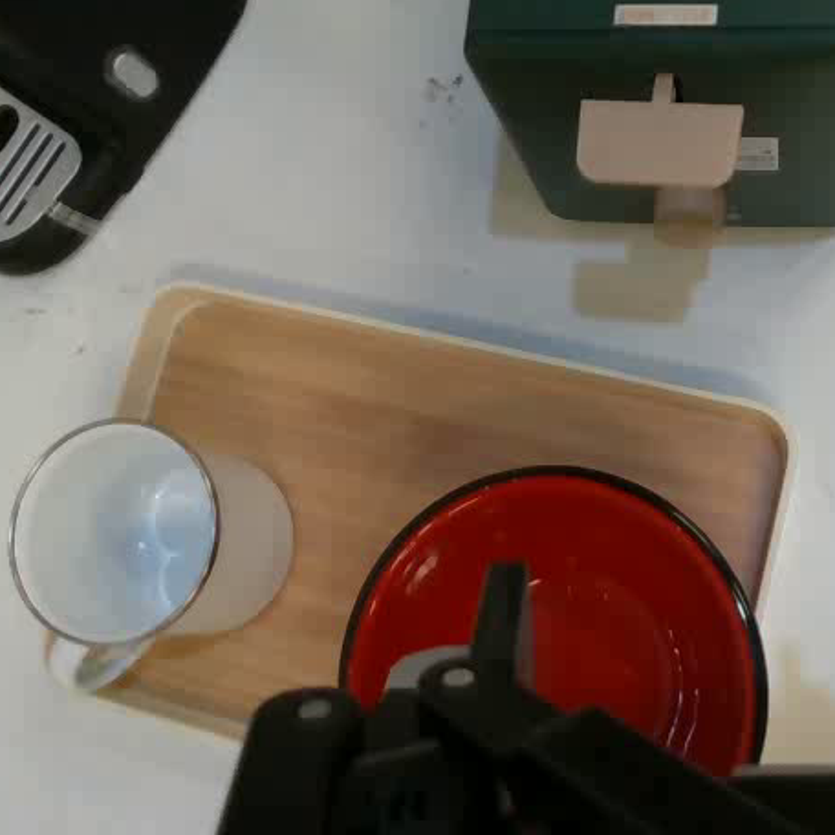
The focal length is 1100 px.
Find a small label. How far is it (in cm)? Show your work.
Location: (628, 15)
Opposite edges: (614, 15), (716, 15)
Span in pixels = 716 − 614 = 102 px
Actual span ≈ 3.0 cm
Depth = focal length × actual span / span in pixels = 1100 × 3.0 / 102 = 32.4 cm
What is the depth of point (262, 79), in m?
0.543
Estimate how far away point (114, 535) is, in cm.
47.8
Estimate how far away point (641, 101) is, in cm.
35.7
